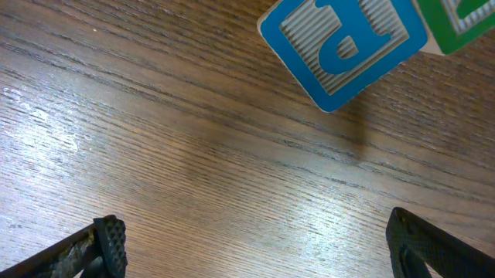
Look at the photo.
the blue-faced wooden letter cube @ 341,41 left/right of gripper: right
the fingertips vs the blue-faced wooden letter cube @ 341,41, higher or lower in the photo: lower
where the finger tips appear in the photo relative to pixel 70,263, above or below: above
